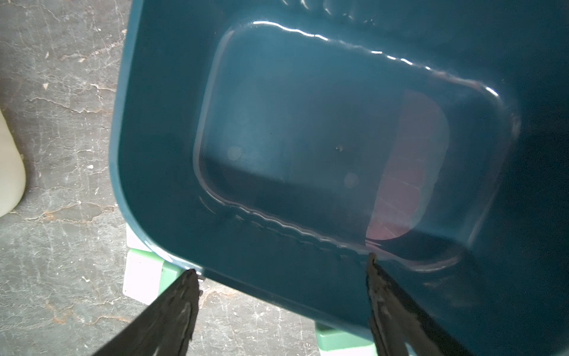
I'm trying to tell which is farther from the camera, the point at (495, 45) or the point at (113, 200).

the point at (113, 200)

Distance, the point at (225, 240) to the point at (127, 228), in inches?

3.7 in

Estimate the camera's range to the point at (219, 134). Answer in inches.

6.4 in

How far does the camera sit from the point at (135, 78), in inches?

4.2 in

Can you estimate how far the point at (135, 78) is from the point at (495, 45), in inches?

8.1 in

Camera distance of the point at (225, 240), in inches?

5.0 in

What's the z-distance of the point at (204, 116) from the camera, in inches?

6.4 in

